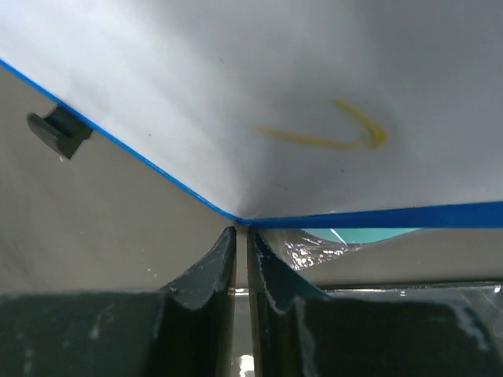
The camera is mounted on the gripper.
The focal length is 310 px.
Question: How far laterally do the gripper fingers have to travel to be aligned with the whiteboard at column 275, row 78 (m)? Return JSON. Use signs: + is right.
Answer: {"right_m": 0.012}

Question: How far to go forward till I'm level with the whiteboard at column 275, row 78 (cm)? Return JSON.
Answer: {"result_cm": 2.2}

